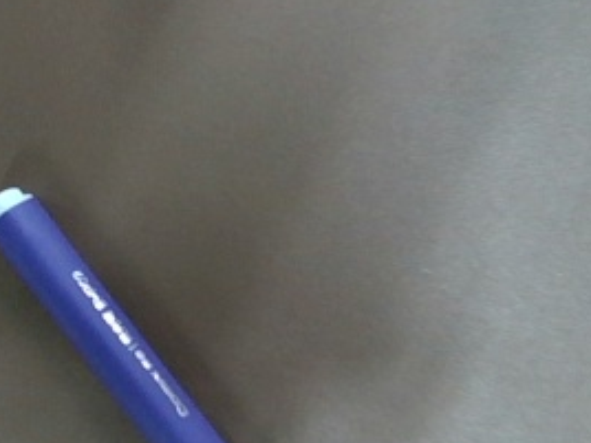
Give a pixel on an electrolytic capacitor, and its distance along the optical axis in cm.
Not in this picture

Taking 45 centimetres as the threshold, is the purple pen at x=155, y=402 beyond it from the camera? Write 1 for yes and 0 for no.
0

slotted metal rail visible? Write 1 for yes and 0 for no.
0

